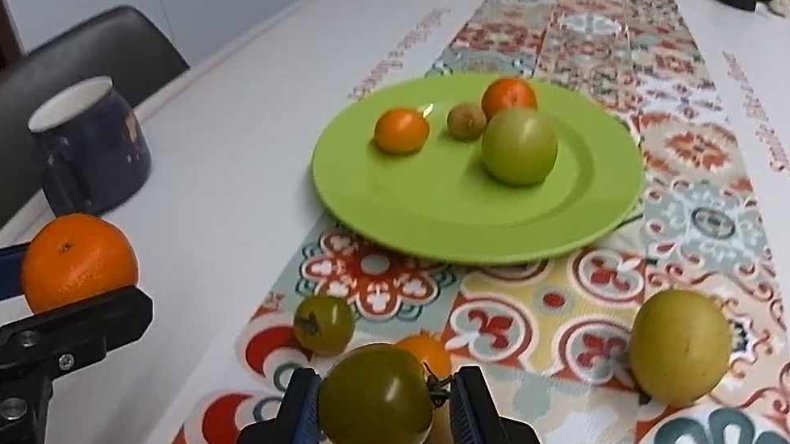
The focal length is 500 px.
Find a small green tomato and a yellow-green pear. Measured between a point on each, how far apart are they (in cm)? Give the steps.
Small green tomato: at (324, 323), depth ≈ 22.1 cm
Yellow-green pear: at (679, 345), depth ≈ 17.0 cm
Gap in the image plane ≈ 14.4 cm
Depth gap = 22.1 - 17.0 = 5.1 cm
Straight-line distance = √(gap in the image plane² + depth gap²) = √(14.4² + 5.1²) = 15.3 cm
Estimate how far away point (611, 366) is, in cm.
21.2
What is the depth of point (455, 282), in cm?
26.2
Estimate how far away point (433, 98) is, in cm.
38.0
